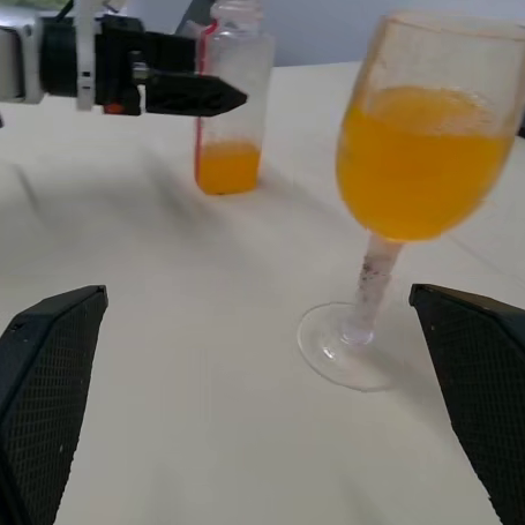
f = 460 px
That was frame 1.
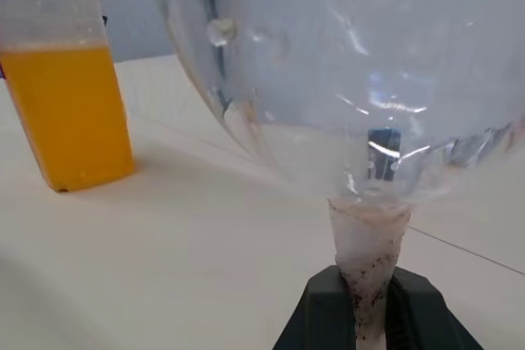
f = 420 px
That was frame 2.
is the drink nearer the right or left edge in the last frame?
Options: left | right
left
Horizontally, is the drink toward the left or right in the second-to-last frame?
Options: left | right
right
